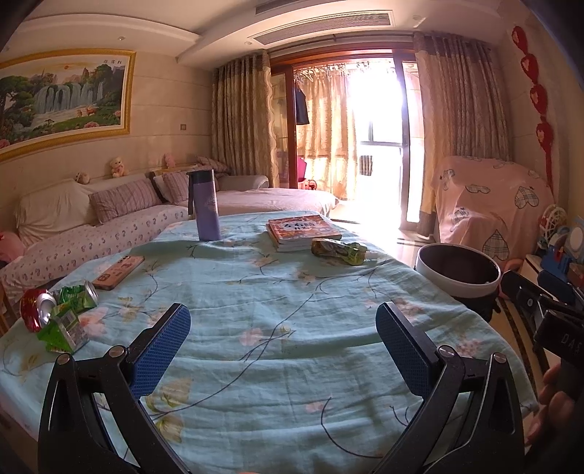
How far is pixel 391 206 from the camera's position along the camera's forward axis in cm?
300.4

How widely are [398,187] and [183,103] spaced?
3.338 m

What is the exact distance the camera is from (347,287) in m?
0.363

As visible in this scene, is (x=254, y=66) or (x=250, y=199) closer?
(x=250, y=199)

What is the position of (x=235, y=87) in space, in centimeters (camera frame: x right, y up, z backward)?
(-58.6, 198.3, -240.0)

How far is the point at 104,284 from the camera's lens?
36.0 cm

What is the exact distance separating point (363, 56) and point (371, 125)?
146.0 centimetres

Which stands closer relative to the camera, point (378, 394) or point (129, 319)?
point (378, 394)

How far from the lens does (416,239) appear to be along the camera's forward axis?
193.8cm

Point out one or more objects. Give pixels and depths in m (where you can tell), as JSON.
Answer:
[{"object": "crushed red can", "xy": [37, 308]}, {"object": "table", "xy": [292, 328], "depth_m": 0.275}, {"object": "crushed green can", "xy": [79, 294]}, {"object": "book", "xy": [303, 232], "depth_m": 0.559}, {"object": "purple bottle", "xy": [206, 204], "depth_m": 0.547}, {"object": "round bin", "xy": [458, 275]}]

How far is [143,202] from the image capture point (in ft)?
6.036

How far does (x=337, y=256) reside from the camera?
46.8cm

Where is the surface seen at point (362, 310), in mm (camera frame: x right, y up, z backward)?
(117, -102, -300)

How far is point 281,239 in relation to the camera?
0.509 m

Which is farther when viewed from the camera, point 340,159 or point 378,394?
point 340,159

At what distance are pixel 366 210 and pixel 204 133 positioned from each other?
2.539 metres

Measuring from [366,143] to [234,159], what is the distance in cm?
214.3

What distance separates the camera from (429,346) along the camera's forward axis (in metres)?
0.065
